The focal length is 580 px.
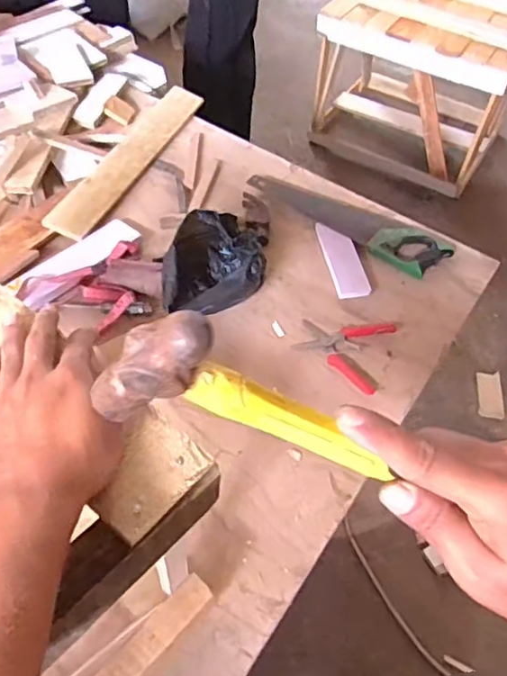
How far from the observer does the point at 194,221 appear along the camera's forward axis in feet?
3.465

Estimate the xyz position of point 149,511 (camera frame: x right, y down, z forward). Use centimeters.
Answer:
(-6.9, 11.6, 40.5)

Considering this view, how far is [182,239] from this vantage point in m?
1.051

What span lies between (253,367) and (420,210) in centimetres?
200.2

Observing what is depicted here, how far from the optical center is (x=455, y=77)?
2.150 meters

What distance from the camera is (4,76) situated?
4.498 feet

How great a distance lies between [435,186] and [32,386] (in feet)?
8.274

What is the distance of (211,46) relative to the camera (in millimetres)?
2047

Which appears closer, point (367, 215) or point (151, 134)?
point (367, 215)

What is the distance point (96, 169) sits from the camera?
4.208ft

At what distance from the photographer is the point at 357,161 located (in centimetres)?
271.8

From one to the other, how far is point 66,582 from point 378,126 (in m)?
2.712

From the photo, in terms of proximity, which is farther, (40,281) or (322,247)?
(322,247)

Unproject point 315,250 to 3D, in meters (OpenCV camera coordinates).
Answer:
(0.125, -0.176, 1.163)

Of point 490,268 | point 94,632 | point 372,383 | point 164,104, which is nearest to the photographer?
point 94,632

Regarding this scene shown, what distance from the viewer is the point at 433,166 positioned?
8.155 ft

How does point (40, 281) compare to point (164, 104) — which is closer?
point (40, 281)

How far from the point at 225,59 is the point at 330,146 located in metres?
0.777

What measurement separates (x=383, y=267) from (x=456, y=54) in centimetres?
138.9

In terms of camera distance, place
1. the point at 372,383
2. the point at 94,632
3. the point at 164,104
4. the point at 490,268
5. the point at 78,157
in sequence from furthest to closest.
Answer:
the point at 164,104 → the point at 78,157 → the point at 490,268 → the point at 372,383 → the point at 94,632

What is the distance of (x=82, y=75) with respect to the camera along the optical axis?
4.870 ft

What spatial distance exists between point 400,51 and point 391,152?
53.1cm

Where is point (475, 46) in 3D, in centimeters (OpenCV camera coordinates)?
(80.2, -105.7, 201.8)
